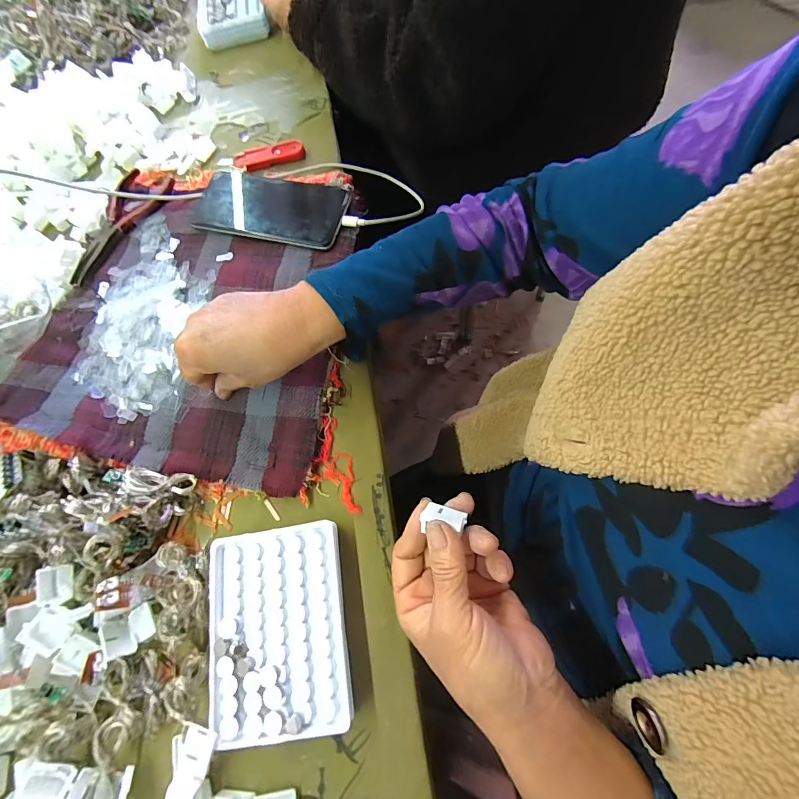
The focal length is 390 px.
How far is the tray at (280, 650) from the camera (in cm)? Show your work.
Edges: (264, 531), (283, 743)
Actual span across the line of sight ≈ 15.2 cm
Span in pixels = √((283 − 264)² + (743 − 531)²) = 213 px
Depth = focal length × actual span / span in pixels = 390 × 15.2 / 213 = 27.8 cm
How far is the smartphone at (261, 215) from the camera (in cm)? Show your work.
Edges: (197, 200), (341, 226)
Actual span across the line of sight ≈ 15.2 cm
Span in pixels = √((341 − 197)² + (226 − 200)²) = 146 px
Depth = focal length × actual span / span in pixels = 390 × 15.2 / 146 = 40.6 cm
